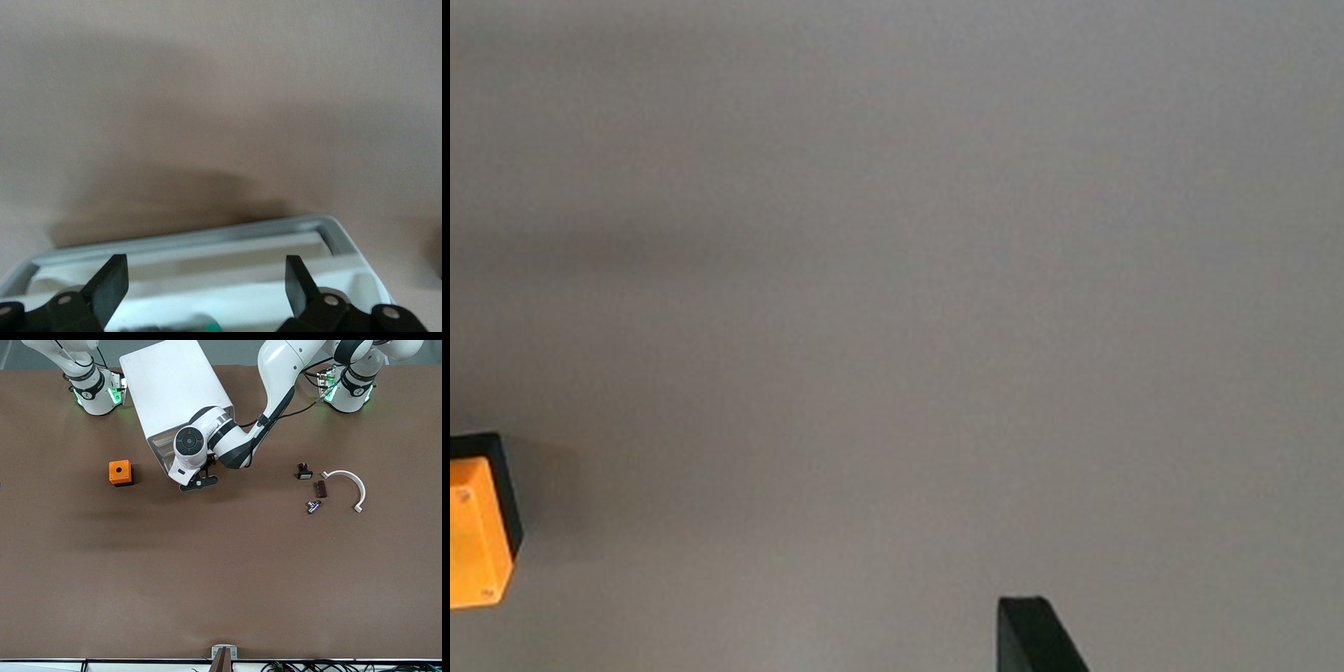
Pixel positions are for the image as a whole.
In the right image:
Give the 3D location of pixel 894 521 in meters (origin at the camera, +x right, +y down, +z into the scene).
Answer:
(-0.004, 0.116, 0.639)

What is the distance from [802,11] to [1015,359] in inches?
9.40

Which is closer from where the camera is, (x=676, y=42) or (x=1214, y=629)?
(x=676, y=42)

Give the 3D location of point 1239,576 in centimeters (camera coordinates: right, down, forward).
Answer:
(21.9, 15.3, 68.5)

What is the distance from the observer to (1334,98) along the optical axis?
1.859ft

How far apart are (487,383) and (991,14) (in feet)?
1.174

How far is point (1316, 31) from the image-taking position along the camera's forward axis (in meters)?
0.550

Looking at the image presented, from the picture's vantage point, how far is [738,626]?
2.156ft

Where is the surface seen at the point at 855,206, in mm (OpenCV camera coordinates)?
(-24, -73, 555)

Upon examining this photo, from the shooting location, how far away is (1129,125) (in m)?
0.557

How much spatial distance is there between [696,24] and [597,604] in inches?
14.72

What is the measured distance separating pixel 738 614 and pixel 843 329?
0.689 feet

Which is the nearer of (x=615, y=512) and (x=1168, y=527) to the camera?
(x=615, y=512)

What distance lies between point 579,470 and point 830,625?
0.638 ft

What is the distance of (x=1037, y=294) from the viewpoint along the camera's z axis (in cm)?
59.0

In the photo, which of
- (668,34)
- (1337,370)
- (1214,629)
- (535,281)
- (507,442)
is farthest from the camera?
(1214,629)

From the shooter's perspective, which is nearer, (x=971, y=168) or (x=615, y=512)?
(x=971, y=168)

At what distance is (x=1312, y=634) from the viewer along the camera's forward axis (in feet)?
2.332

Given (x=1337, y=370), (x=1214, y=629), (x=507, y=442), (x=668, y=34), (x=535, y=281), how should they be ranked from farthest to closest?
1. (x=1214, y=629)
2. (x=1337, y=370)
3. (x=507, y=442)
4. (x=535, y=281)
5. (x=668, y=34)

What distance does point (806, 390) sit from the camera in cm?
59.6

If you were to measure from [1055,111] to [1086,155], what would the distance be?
0.102 feet

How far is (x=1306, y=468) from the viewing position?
2.160 ft

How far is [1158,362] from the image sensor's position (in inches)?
24.31
